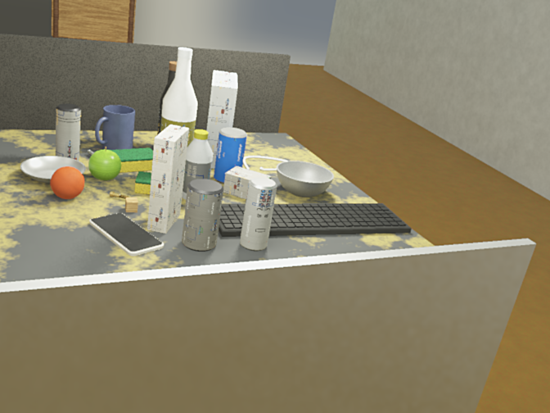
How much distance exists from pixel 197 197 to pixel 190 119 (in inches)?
12.84

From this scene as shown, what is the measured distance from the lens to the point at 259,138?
183.5 cm

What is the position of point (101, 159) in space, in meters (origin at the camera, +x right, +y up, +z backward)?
(-0.377, 0.102, -1.339)

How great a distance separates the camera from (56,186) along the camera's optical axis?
1224 millimetres

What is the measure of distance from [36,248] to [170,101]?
0.453 meters

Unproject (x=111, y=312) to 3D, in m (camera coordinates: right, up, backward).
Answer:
(-0.212, -0.137, -0.799)

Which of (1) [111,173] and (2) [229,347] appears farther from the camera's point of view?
(1) [111,173]

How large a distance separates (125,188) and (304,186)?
1.318 feet

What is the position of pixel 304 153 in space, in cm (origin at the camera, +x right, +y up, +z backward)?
(8.5, 15.1, -177.3)

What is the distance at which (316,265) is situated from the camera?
2.993ft

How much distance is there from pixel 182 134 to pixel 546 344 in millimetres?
1658

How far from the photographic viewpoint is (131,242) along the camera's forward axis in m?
1.121

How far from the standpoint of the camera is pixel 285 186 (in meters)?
1.447

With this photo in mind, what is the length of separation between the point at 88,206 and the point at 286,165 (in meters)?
0.497

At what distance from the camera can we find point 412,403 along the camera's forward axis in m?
1.158

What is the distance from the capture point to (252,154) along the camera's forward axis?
1695mm

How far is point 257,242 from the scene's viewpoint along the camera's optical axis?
1.171 m

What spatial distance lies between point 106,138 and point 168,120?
0.253 m

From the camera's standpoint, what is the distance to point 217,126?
1.507m

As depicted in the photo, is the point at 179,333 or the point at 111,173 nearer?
the point at 179,333
